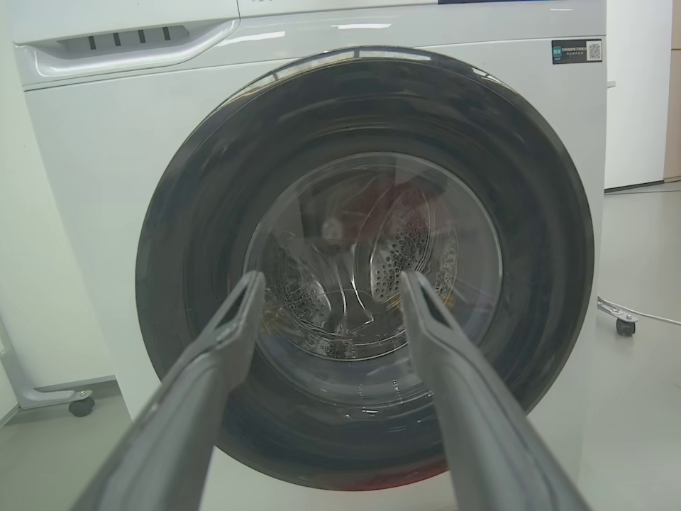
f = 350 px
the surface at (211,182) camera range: 0.312 m
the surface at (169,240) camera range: 0.319 m
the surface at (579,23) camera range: 0.356 m
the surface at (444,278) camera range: 0.443 m
